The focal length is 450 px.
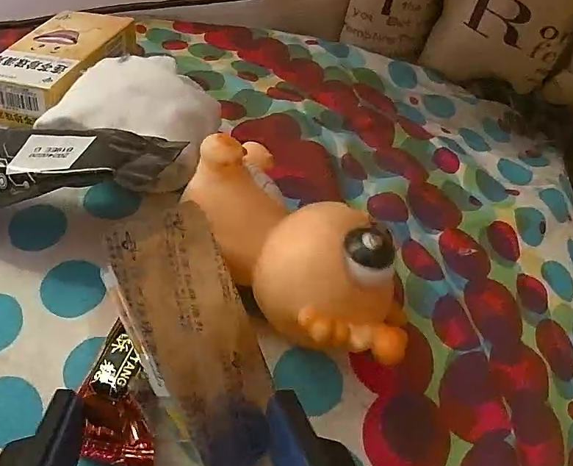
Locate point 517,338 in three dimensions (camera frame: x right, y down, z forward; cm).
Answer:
(10.3, 4.1, 17.6)

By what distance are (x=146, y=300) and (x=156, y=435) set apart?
55 millimetres

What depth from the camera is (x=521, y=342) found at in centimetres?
17.5

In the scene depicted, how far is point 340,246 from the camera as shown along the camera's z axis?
0.120 metres

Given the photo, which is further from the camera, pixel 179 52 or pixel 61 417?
pixel 179 52

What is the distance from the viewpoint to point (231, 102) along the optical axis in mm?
233

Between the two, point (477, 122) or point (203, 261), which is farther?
point (477, 122)

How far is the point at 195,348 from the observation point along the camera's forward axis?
0.094 metres

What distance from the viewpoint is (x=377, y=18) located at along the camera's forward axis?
0.275 metres

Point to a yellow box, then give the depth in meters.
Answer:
(51, 65), 0.183 meters

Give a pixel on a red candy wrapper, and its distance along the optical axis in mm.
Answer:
(117,403), 109 mm

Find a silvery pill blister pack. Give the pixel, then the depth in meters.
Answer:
[191, 322], 0.094 meters

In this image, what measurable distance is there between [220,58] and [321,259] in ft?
0.629

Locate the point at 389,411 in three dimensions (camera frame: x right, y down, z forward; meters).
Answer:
(0.037, 0.057, 0.141)

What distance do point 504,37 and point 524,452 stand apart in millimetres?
225

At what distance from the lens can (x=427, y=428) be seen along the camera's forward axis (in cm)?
14.0

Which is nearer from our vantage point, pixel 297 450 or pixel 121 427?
pixel 297 450

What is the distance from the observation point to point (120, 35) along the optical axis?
216 millimetres

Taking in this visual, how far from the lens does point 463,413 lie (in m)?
0.145

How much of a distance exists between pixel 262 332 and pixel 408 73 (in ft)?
0.755
